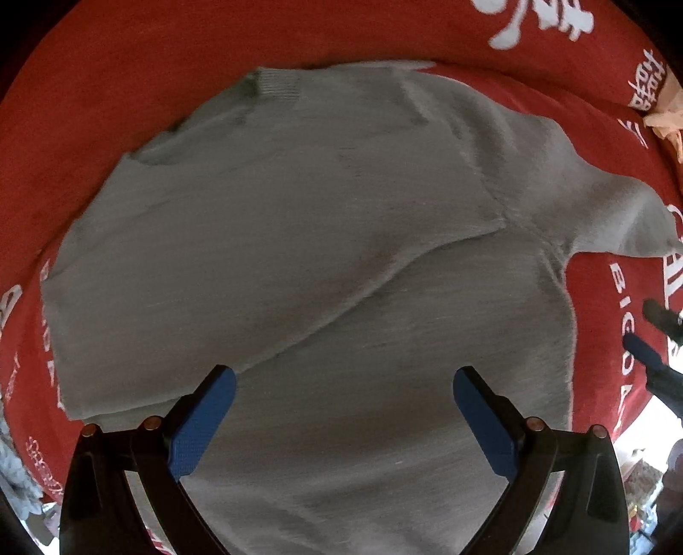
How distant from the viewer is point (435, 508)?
11.6 centimetres

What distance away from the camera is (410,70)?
17.2 cm

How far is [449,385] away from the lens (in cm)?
13.8

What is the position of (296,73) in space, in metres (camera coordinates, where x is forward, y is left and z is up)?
(0.174, 0.042, 0.193)

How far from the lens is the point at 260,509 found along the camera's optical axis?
114 millimetres

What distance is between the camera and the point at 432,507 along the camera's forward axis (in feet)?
0.381

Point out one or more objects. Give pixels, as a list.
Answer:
- red cloth (107, 85)
- small grey knit sweater (325, 222)

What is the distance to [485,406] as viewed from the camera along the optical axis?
7.7cm

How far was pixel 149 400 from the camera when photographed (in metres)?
0.131

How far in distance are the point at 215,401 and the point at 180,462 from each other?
33mm

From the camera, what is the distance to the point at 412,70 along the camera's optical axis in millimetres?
172

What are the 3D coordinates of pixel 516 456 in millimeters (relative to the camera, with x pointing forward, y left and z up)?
(53, -51, -49)
